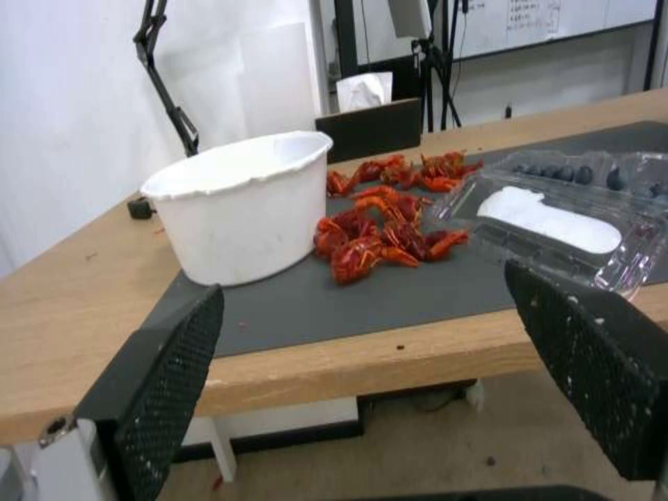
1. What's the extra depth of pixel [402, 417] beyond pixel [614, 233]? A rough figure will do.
About 920 mm
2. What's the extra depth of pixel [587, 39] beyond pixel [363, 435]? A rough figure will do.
About 1540 mm
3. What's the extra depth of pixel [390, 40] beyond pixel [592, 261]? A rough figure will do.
About 2316 mm
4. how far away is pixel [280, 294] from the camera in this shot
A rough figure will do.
About 345 mm
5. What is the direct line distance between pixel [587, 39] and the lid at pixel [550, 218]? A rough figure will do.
About 3296 mm
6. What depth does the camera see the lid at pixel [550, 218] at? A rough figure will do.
About 317 mm
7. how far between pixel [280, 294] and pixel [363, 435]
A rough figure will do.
About 951 mm
